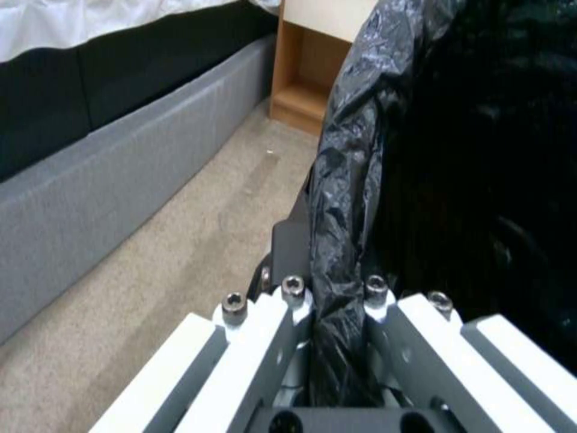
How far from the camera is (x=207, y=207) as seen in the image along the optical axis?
748 mm

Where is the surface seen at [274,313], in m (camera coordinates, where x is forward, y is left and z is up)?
(0.088, 0.004, -0.022)

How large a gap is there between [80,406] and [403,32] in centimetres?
52.8

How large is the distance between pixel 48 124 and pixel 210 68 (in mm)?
452

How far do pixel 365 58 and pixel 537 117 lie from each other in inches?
4.80

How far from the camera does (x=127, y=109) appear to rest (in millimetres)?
577

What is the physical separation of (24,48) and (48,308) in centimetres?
32.5

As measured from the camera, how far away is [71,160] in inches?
18.58

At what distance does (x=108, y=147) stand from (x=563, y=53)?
1.961ft

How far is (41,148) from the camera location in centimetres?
43.7

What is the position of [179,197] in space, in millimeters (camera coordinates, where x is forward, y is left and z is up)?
(748, 280, 35)

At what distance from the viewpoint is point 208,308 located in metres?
0.560

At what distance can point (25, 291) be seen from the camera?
17.76 inches

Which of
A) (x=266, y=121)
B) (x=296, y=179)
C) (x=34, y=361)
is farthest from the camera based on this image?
(x=266, y=121)

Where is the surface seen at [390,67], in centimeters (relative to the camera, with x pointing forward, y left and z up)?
(12.0, -4.2, 4.6)

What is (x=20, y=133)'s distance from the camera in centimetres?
40.4

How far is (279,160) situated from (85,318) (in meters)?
0.620

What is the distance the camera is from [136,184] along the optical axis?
607 mm

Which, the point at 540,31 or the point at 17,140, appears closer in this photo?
the point at 540,31

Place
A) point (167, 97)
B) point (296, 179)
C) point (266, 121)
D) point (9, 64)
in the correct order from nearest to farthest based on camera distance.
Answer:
point (9, 64), point (167, 97), point (296, 179), point (266, 121)

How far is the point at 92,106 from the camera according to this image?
50.1 cm

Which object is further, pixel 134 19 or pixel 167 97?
pixel 167 97

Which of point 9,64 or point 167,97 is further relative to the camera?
point 167,97
